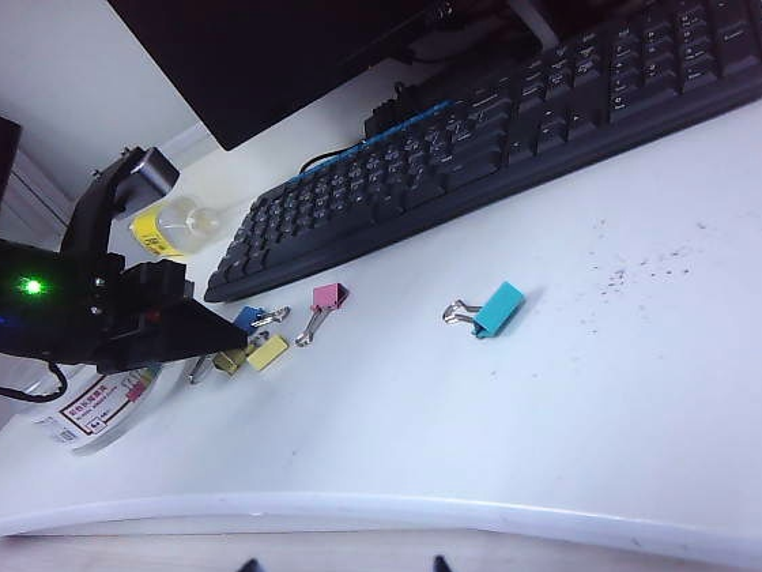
Which way in the image would the yellow clip at [275, 346] need to slide to cover the blue clip at [490, 316], left or right?
Right.
Quick one, camera's view: which side of the yellow clip at [275, 346] is closer to the gripper, right or left?
Right.
